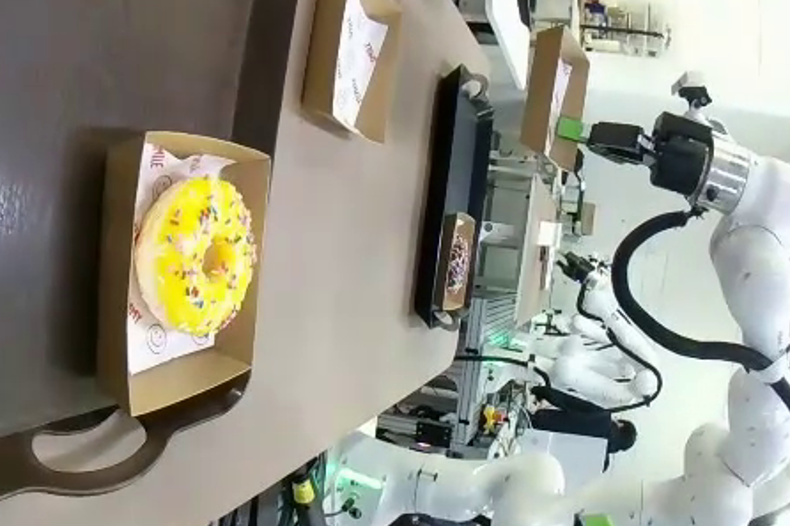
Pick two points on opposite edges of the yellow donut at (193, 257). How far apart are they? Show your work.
Physical size ~ 8.7 cm
Opposite edges: (195, 177), (195, 333)
Size in the image = 333 - 177 = 156 px
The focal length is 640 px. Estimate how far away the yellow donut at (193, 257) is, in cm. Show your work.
Distance = focal length * physical size / size in the image = 640 * 8.7 / 156 = 35.7 cm
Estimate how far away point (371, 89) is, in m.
0.60
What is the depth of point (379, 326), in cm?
78.0
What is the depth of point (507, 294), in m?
2.79
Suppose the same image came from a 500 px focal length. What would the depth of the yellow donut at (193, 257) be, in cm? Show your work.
Distance = focal length * physical size / size in the image = 500 * 8.7 / 156 = 27.9 cm
